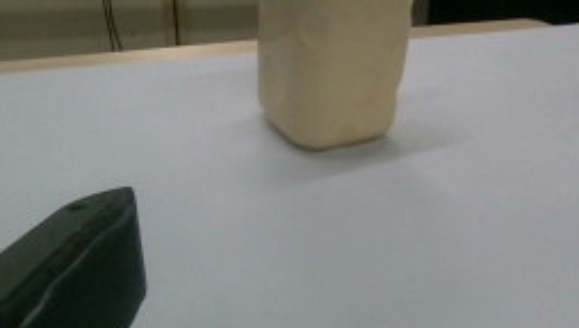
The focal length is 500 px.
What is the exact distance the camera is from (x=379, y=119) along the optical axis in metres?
0.333

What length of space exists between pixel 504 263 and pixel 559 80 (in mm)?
308

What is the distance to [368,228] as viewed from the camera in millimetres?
262

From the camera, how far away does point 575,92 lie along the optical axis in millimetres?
447

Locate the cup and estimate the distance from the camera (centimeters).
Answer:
(331, 55), 28.9 centimeters

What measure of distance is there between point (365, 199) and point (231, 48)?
13.00 inches

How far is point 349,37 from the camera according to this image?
28.8cm

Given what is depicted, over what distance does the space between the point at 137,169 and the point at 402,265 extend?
16.7 centimetres

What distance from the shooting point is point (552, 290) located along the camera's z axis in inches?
8.95

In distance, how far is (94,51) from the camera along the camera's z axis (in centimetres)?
145.3

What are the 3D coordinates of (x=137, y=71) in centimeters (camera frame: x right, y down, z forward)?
(-12.8, -7.8, 43.2)

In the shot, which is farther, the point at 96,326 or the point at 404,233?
the point at 404,233

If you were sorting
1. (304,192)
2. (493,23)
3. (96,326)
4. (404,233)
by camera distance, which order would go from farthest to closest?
(493,23) > (304,192) > (404,233) > (96,326)

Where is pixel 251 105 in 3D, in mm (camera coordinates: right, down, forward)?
(-28, -45, 385)

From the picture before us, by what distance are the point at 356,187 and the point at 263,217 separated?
0.063 metres

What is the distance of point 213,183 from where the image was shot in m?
0.295

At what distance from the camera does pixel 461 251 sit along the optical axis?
9.80 inches
